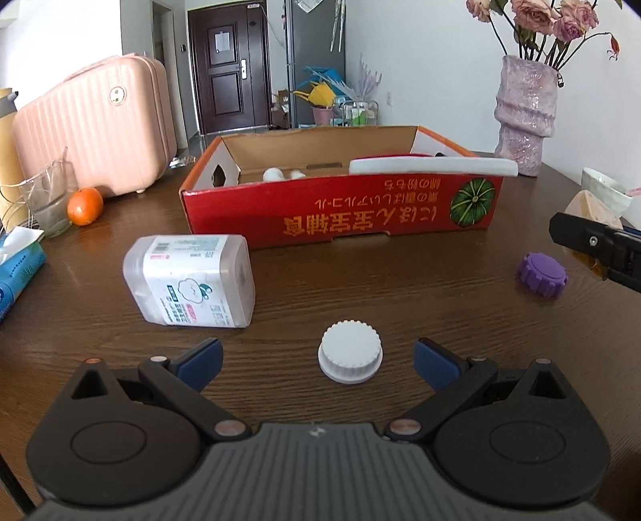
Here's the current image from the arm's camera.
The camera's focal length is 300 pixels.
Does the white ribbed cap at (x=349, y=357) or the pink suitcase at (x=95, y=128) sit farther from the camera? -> The pink suitcase.
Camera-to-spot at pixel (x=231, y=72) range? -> Around 366.4 cm.
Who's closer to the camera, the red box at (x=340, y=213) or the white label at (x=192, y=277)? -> The white label.
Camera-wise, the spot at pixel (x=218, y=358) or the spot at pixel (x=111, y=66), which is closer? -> The spot at pixel (x=218, y=358).
